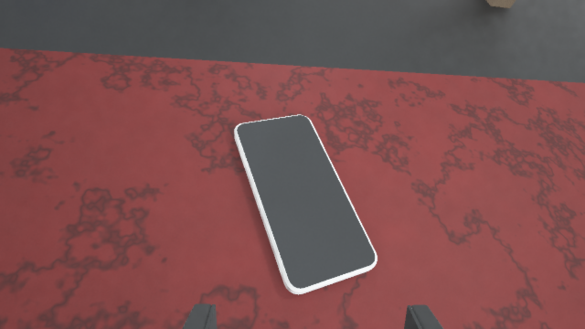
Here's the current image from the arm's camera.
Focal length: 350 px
Query: Tell me the distance between the camera and the phone at (x=303, y=204). Answer in centimeters.
Result: 25.5 cm.
Query: aim check on the phone at (x=303, y=204), tolerance 3 cm
(Y/N)
Result: Y.
Query: Estimate how much forward motion is left before the fingertips draw level with point (x=136, y=323). Answer in centimeters.
Result: 6.2 cm.
Query: what's the forward distance to point (x=351, y=92) from the fingertips along the gripper's axis
Answer in centimeters.
Result: 25.1 cm.
Query: Teleop check — nudging the hand 6 cm forward, would it still be short of point (x=401, y=231)? (Y/N)
Result: Y.
Query: Using the camera on my hand, how far up or down is point (x=351, y=92) from where I point in centimeters?
Result: 5.7 cm up.
Query: How far is point (x=401, y=231) laterally from where the fingertips are in centimeters?
Result: 8.0 cm to the right.
